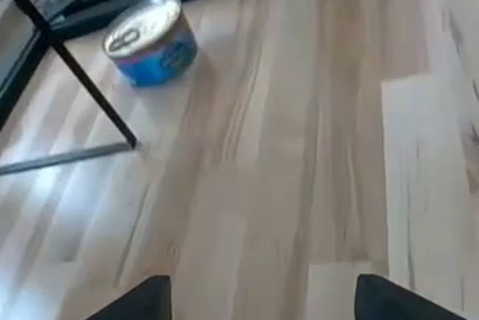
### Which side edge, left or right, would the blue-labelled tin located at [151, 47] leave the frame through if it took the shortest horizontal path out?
left

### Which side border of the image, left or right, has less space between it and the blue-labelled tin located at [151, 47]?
left

